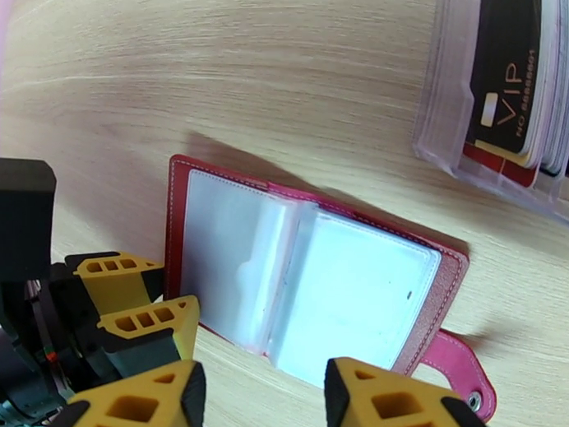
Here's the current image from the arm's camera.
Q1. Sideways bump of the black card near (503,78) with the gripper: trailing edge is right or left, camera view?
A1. Left

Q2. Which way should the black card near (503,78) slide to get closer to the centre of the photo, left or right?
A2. Left

